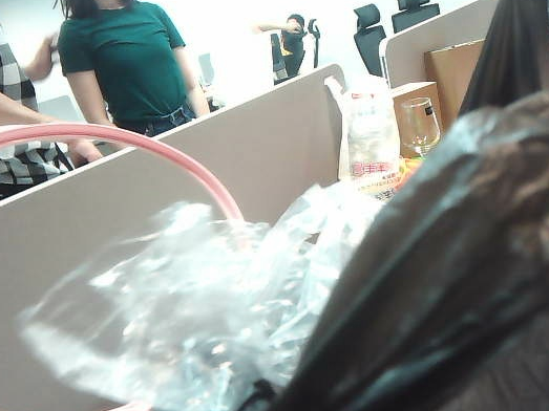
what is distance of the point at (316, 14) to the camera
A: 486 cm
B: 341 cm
A
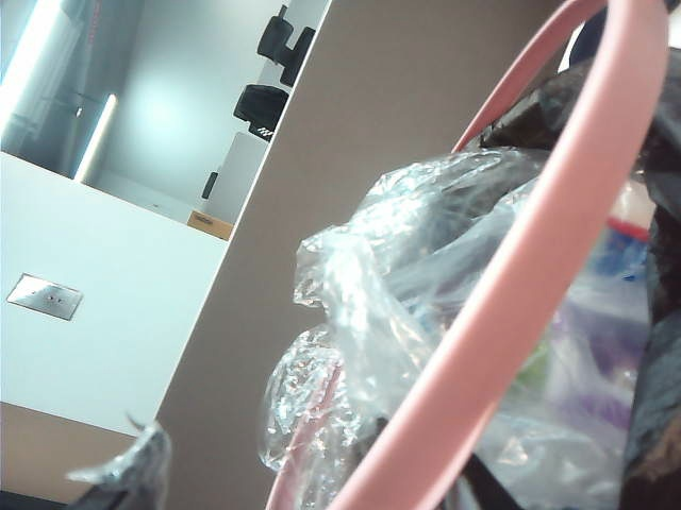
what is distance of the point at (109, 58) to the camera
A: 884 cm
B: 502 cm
B
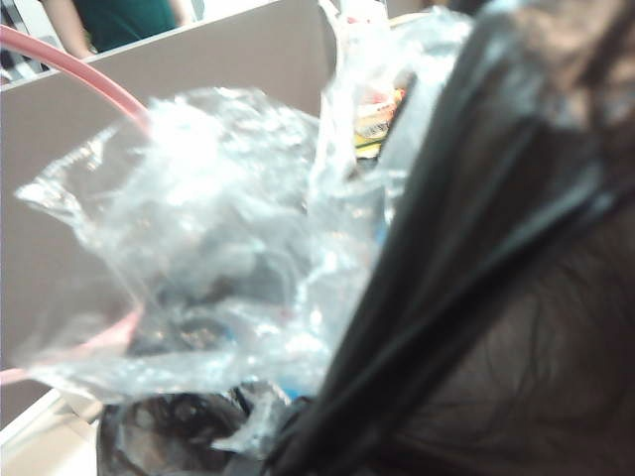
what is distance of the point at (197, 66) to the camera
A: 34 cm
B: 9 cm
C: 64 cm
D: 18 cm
C
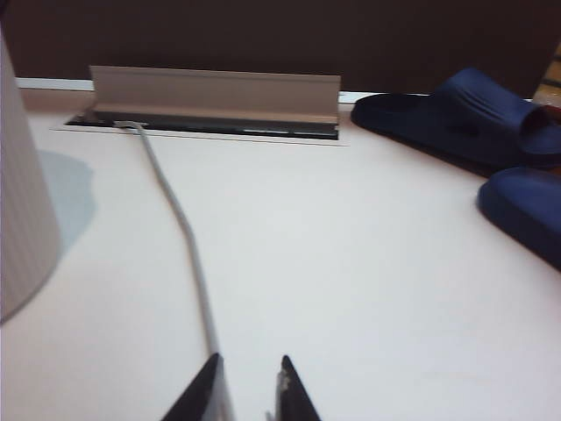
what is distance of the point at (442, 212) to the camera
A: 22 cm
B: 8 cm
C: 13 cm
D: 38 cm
D
